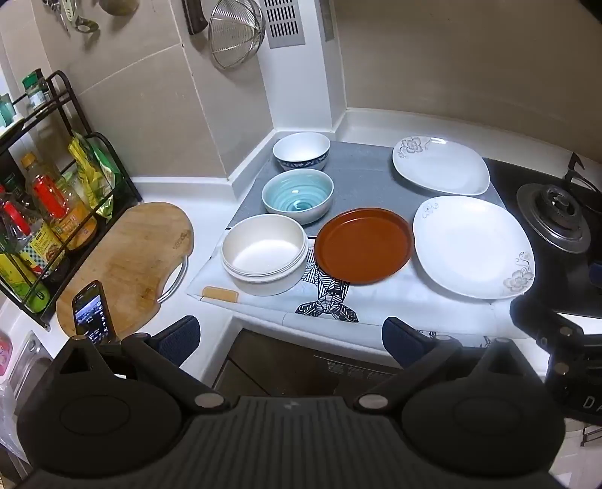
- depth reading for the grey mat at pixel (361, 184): 541 mm
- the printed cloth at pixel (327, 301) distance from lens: 373 mm
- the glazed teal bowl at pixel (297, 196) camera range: 522 mm
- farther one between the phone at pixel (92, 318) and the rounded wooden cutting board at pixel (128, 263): the rounded wooden cutting board
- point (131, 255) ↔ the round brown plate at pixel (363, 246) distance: 426 mm
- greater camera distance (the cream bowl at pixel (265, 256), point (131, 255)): point (131, 255)
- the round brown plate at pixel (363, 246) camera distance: 415 mm
